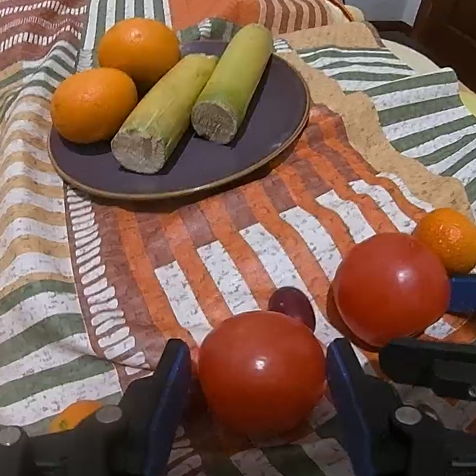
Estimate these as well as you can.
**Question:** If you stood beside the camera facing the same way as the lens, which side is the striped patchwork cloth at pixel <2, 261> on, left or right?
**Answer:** left

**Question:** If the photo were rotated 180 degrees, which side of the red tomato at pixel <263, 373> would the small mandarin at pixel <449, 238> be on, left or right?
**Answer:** left

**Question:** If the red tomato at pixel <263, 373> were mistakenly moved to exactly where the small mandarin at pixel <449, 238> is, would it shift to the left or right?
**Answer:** right

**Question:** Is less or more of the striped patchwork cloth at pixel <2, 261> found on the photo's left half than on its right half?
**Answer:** more

